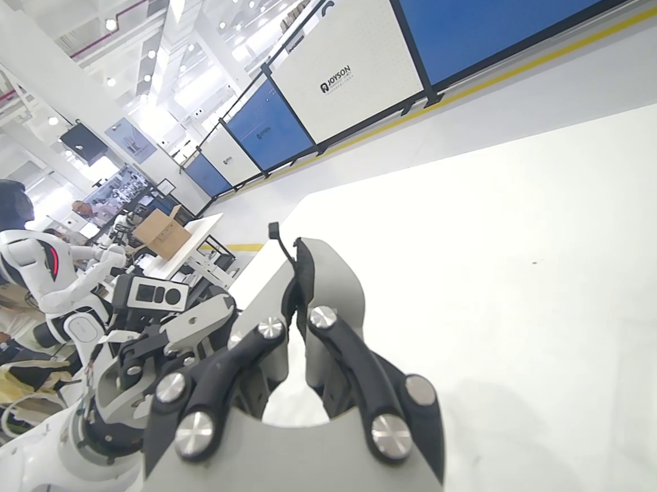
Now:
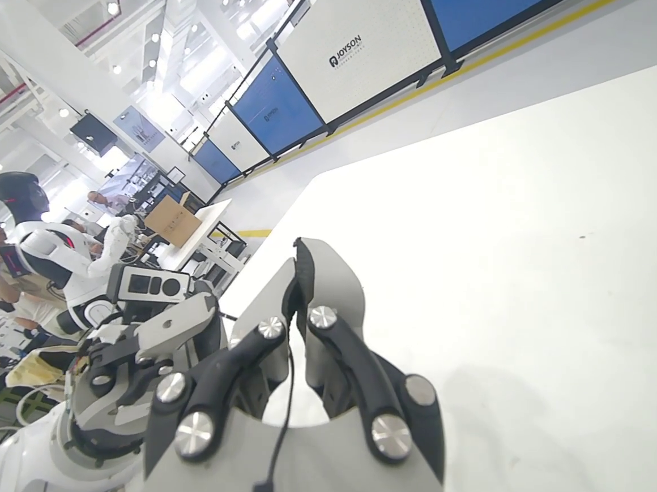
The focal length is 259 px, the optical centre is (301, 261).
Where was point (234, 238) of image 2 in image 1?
[223, 251]
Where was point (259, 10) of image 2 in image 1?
[255, 35]
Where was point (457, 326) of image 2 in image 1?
[437, 342]
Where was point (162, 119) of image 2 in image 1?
[154, 131]
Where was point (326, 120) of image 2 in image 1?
[316, 141]
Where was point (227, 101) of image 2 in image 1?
[221, 118]
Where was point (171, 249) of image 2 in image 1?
[158, 261]
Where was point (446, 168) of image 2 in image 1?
[427, 196]
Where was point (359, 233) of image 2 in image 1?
[348, 253]
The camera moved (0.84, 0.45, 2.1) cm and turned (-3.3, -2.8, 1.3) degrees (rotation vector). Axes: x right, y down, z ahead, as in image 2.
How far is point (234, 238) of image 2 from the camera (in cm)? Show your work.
Match in image 1: (223, 251)
Lens distortion: small
With the camera's turn undone = (223, 251) rotated by (3.3, 2.8, -1.3) degrees = (236, 238)
Disparity in x = 236 - 234 = 2 px, too small to triangulate
Depth ≈ 266.9 cm
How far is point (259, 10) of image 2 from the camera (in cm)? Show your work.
Match in image 1: (255, 35)
Lens distortion: small
With the camera's turn undone = (255, 35) rotated by (3.3, 2.8, -1.3) degrees = (260, 10)
Disparity in x = 260 - 259 = 1 px, too small to triangulate
Depth ≈ 409.1 cm
